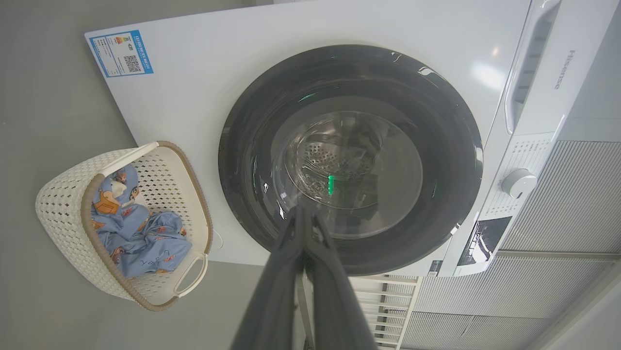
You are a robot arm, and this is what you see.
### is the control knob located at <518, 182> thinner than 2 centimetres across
No

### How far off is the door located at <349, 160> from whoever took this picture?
Roughly 48.1 centimetres.

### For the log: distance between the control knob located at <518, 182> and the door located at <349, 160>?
I get 29.1 centimetres.

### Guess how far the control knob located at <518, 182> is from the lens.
Somewhere near 39.5 centimetres.

